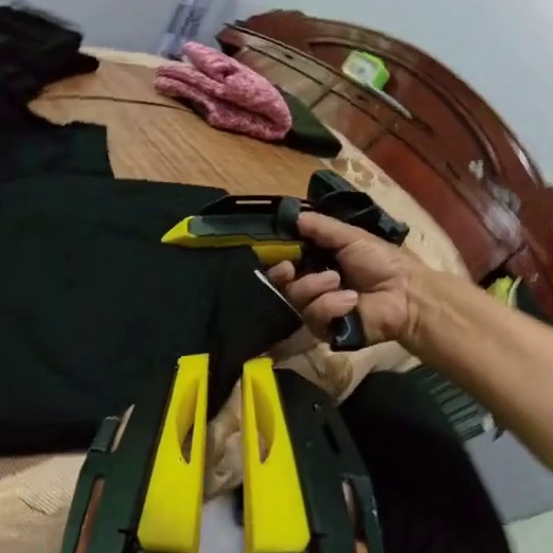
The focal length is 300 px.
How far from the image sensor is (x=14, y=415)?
0.132m

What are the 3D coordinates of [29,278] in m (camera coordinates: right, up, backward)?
(-0.207, 0.013, -0.202)

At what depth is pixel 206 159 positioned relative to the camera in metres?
0.635

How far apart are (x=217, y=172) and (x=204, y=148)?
11.5cm

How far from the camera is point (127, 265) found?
0.830 feet

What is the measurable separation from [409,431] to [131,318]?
37.3 centimetres

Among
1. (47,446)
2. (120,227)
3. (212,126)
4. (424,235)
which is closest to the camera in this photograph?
(47,446)

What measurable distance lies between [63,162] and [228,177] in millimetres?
324

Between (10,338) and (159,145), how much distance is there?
53.0cm

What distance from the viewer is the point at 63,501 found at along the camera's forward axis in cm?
12.7

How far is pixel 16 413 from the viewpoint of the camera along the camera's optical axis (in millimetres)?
134

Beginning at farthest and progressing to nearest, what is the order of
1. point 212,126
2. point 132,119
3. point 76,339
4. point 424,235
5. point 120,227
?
1. point 424,235
2. point 212,126
3. point 132,119
4. point 120,227
5. point 76,339

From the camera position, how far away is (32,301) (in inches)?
7.50

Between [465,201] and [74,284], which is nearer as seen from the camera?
[74,284]

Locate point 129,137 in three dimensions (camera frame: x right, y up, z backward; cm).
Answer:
(-28.1, 30.7, -55.6)

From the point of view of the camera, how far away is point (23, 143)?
363 millimetres

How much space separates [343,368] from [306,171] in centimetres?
74.5

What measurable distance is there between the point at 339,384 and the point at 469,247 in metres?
0.985

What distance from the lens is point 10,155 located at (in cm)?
32.9

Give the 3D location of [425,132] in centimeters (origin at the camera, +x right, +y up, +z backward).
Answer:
(64.9, 64.7, -119.8)

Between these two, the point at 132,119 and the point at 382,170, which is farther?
the point at 382,170

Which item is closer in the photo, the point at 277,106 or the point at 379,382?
the point at 379,382

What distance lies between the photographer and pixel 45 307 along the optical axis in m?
0.193
